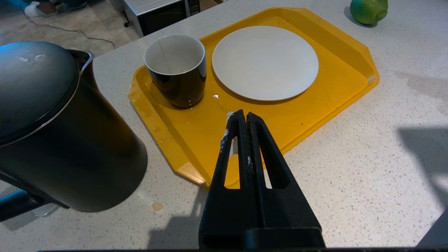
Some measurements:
Going straight from the black kettle @ (74, 156) to the yellow tray @ (186, 130) covers 182 mm.
Edge to edge, the black mug @ (175, 53) spans 83 mm.
The scene depth at the black mug @ (175, 53) is 376 mm.
Comparing how far the black kettle @ (74, 156) and the yellow tray @ (186, 130) are from the camera, the nearer is the black kettle.
